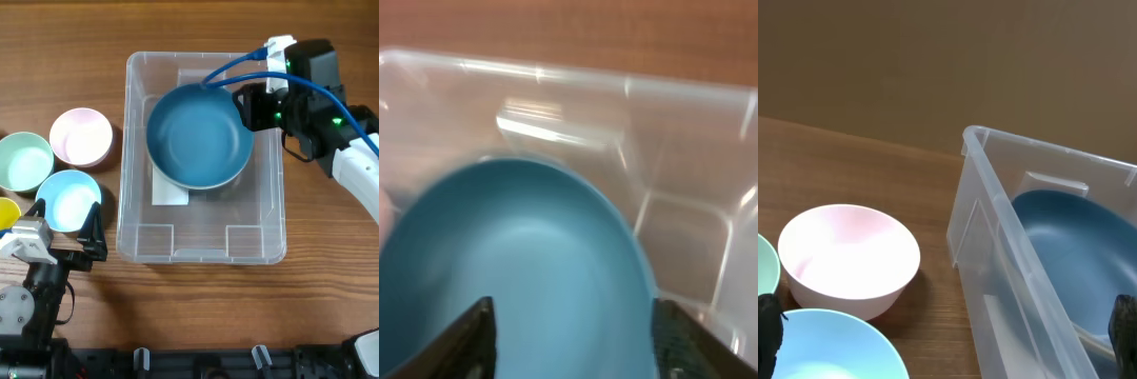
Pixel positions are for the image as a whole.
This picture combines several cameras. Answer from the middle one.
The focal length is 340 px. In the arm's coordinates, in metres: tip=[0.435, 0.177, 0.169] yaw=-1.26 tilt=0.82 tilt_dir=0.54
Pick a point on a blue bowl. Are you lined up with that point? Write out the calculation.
Blue bowl: at (513, 262)
Where the gripper would land, going straight down: (632, 316)
Error right in the image ≈ -0.093 m
Error up in the image ≈ 0.039 m
Image right, in the arm's axes = (cos(yaw), sin(yaw)) = (cos(-1.26), sin(-1.26)) = (0.306, -0.952)
Image up, in the arm's axes = (-sin(yaw), cos(yaw)) = (0.952, 0.306)
Move = error right × image right + error up × image up = -0.093 × (0.306, -0.952) + 0.039 × (0.952, 0.306) = (0.009, 0.100) m
New position = tip + move = (0.435, 0.177) + (0.009, 0.100) = (0.444, 0.277) m
Distance to move = √(0.009² + 0.100²) = 0.100 m
Lined up (within 0.02 m)? 0.100 ≥ 0.02, so no
